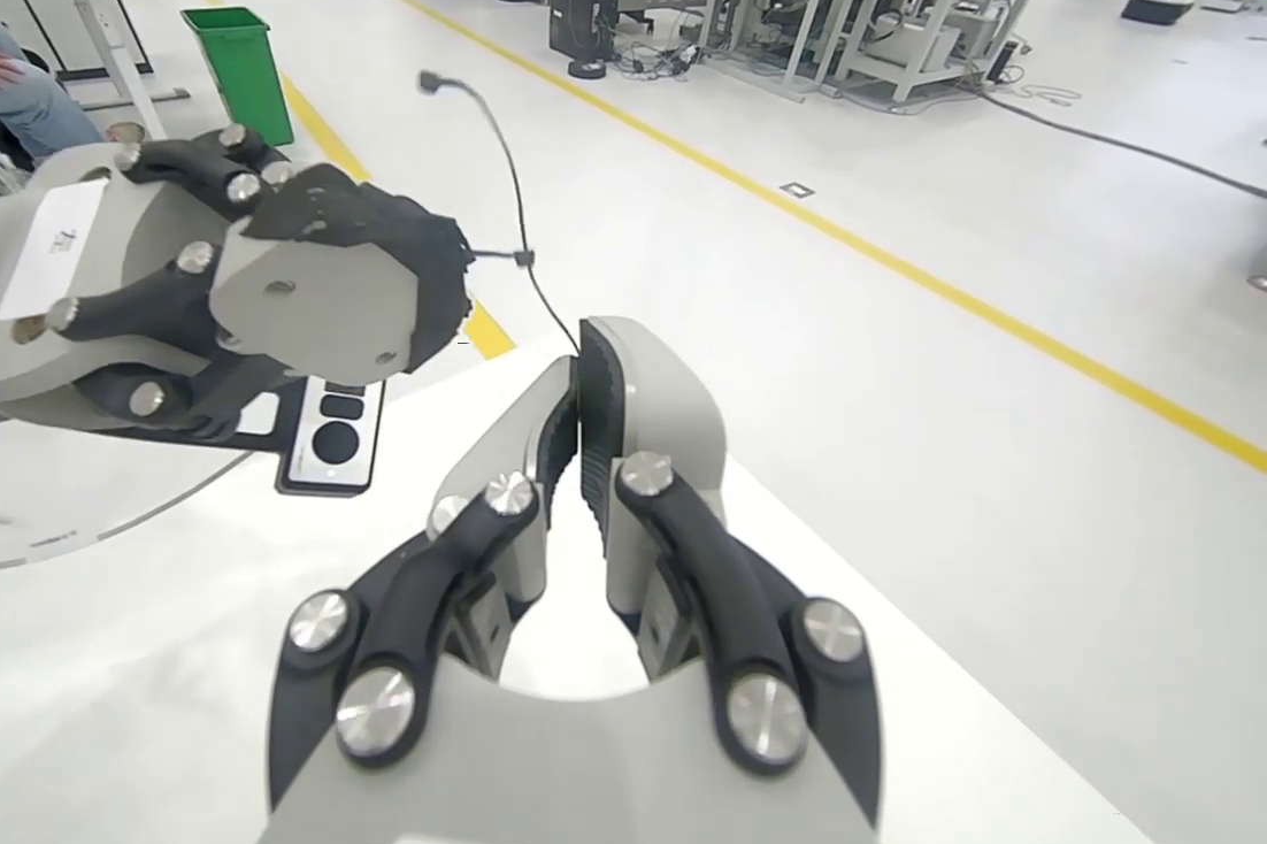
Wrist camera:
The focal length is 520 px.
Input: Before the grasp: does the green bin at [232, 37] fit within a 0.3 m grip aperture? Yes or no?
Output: Yes.
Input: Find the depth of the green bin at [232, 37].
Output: 1.91 m.
